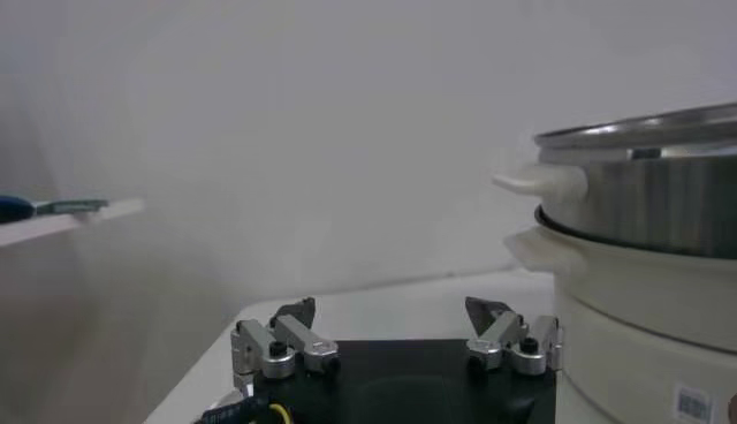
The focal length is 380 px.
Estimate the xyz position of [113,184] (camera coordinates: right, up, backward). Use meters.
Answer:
(-0.434, 0.052, -0.629)

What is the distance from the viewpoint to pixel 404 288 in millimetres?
618

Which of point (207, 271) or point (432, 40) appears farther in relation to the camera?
point (207, 271)

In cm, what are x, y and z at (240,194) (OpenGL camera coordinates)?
(-21.9, 3.6, -62.7)

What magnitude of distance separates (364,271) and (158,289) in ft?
1.208

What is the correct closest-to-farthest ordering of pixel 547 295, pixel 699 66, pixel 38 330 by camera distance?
pixel 547 295 < pixel 699 66 < pixel 38 330

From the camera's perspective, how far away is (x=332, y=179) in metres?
0.617

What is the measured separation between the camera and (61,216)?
412mm

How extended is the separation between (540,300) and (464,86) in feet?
1.085

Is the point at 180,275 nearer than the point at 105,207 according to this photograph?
No

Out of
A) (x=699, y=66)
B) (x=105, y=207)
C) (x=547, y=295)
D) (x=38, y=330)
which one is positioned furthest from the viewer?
(x=38, y=330)

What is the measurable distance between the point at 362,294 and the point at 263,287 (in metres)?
0.177

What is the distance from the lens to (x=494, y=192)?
612mm

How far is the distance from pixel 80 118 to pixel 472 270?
692 mm

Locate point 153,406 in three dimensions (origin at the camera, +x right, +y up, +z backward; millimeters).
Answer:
(-416, -362, -713)

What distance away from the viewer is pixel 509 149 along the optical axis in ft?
1.961

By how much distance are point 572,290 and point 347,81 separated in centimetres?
43.9

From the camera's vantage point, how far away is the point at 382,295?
0.604m

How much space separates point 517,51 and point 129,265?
0.733 metres

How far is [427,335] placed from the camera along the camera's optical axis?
1.519ft

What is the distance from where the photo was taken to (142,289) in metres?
0.667

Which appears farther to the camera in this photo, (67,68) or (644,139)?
(67,68)

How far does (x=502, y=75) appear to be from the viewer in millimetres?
576
